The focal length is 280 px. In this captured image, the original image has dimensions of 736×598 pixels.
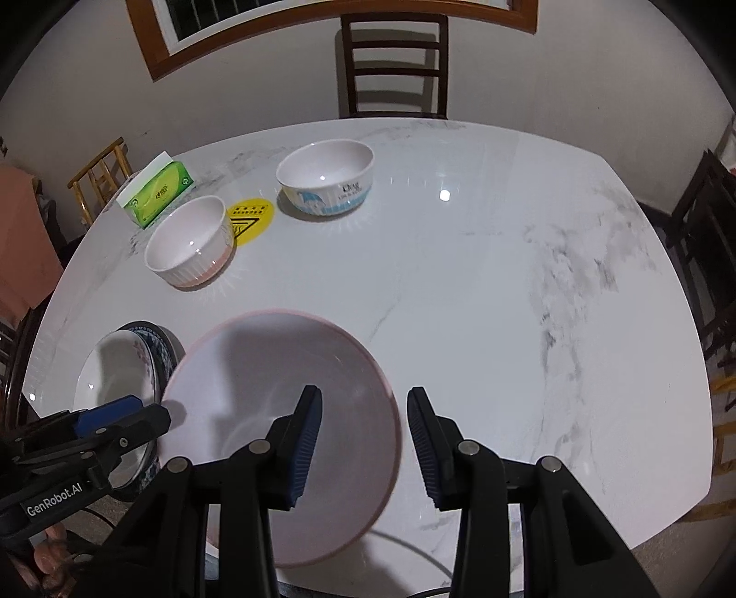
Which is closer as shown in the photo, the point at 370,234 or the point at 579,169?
the point at 370,234

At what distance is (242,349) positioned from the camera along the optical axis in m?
0.18

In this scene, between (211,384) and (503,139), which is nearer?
(211,384)

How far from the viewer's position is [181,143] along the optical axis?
94.9 centimetres

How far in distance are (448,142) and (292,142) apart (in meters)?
0.28

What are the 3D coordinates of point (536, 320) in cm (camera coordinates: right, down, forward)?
(16.5, 0.2, 23.4)

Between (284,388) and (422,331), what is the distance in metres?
0.12

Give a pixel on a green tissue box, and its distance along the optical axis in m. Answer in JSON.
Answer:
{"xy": [157, 193], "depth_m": 0.368}

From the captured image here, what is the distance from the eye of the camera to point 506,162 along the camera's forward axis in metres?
0.36

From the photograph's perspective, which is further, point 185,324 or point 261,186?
point 261,186

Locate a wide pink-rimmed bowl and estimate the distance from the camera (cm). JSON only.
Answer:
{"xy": [281, 405], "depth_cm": 20.4}

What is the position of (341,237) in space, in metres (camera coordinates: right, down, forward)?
(-0.024, -0.089, 0.304)

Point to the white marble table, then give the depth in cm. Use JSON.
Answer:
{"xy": [460, 299], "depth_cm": 25.2}

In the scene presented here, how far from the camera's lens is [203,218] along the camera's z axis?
298 mm

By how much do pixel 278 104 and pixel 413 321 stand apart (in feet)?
3.71

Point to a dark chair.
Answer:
(396, 65)

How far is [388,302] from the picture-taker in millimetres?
257

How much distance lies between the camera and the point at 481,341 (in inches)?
9.09

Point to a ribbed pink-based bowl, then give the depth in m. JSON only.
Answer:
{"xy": [189, 244], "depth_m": 0.306}

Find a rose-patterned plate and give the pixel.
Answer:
(115, 368)

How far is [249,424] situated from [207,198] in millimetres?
262

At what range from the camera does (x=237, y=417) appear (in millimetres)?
190

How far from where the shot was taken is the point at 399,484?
0.18 metres
